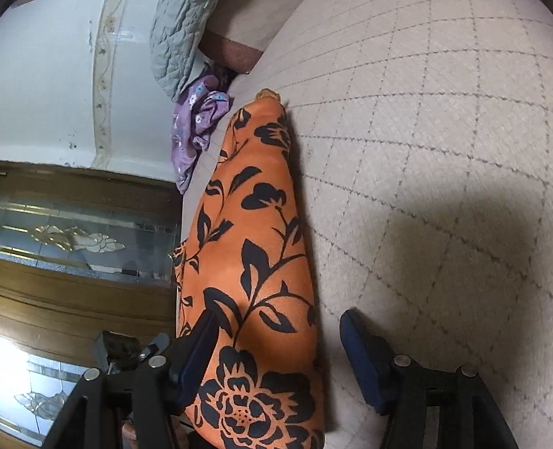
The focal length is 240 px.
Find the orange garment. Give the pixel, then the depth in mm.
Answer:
(256, 270), 128 mm

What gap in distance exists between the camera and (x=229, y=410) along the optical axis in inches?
4.13

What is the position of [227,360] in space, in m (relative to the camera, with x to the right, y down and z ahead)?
(-0.028, 0.076, 0.117)

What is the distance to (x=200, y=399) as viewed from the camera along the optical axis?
0.119 metres

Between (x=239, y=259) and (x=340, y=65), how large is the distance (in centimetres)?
18.0

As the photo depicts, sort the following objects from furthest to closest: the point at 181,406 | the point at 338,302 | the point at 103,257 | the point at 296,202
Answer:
the point at 103,257
the point at 296,202
the point at 338,302
the point at 181,406

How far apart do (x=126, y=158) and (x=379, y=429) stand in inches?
57.73

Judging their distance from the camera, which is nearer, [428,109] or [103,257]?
[428,109]

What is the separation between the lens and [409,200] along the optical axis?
0.098 m

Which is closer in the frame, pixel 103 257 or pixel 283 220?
pixel 283 220

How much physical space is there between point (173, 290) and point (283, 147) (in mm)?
1044

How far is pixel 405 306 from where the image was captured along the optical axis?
8.7cm

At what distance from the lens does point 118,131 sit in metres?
0.959

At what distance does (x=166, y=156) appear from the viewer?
1.193m

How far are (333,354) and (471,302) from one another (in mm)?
81

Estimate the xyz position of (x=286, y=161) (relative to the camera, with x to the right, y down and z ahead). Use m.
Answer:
(0.007, -0.046, 0.173)

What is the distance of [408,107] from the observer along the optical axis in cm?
10.5

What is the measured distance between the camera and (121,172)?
1098 mm
